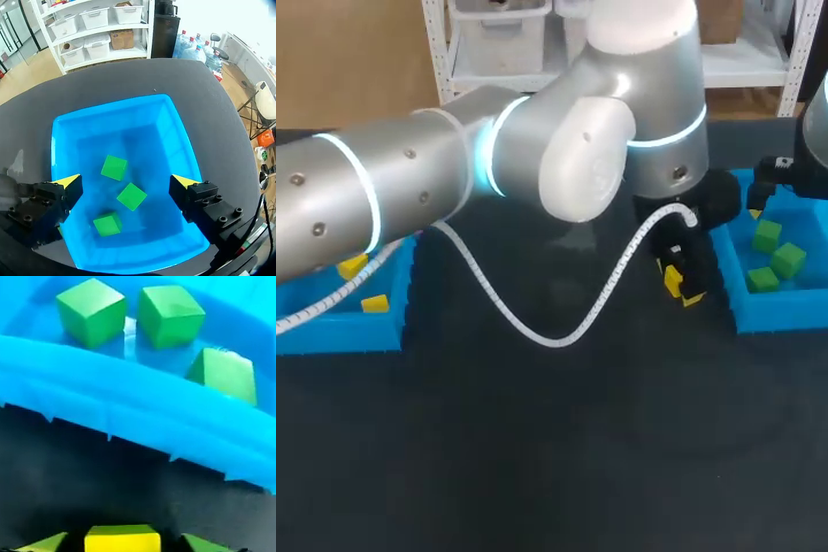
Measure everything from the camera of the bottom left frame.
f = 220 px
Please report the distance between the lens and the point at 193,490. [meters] 0.114
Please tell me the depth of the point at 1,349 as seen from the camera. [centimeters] 5.1
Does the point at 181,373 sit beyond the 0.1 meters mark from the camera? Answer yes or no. Yes.
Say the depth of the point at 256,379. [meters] 0.146
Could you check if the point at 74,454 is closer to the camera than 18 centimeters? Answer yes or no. Yes.
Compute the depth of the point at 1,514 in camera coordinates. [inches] 3.8
